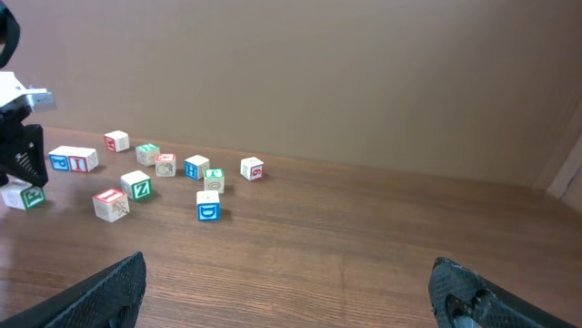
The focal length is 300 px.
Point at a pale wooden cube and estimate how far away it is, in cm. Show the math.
Location: (115, 138)
Edge pixels: (105, 143), (128, 139)
Span in pixels = √((128 - 105)² + (143 - 139)²) = 23 px
Real span ≈ 4.2 cm
Depth = focal length × real span / span in pixels = 300 × 4.2 / 23 = 54.8 cm
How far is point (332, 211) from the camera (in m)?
0.453
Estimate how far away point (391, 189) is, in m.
0.537
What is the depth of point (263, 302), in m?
0.296
